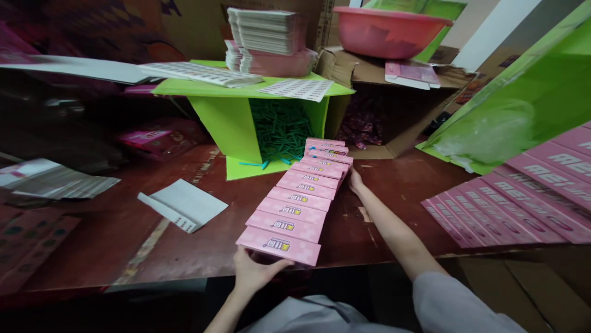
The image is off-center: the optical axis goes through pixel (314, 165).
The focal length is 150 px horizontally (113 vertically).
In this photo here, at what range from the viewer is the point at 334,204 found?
0.49m

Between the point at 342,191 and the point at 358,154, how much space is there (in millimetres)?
289

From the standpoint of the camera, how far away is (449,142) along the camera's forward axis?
2.529ft

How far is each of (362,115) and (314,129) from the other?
0.961ft

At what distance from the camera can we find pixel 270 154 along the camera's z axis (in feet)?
2.13

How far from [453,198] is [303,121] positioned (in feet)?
2.31

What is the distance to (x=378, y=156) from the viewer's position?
0.71 meters

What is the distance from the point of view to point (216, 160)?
2.010 feet

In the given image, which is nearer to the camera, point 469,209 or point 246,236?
point 246,236

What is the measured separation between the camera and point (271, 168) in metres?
0.58

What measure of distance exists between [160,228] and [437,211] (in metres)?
0.83

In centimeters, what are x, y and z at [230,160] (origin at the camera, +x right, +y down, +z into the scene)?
(-35.0, -3.0, 60.7)

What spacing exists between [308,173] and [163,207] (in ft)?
1.49

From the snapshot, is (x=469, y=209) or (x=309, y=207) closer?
(x=309, y=207)

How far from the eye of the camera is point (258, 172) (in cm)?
57.1

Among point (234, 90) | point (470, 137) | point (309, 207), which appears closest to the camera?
point (309, 207)

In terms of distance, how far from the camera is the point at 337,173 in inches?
14.38

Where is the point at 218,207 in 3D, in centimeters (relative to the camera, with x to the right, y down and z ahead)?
(-29.4, 17.0, 44.7)

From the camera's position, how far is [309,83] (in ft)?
1.43

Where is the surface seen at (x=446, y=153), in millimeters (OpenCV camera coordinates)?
(670, -83, 747)

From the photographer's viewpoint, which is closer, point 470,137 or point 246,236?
point 246,236

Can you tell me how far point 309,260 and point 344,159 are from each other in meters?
0.31

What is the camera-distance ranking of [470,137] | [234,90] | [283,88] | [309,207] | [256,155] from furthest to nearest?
[470,137] > [256,155] > [283,88] > [234,90] > [309,207]
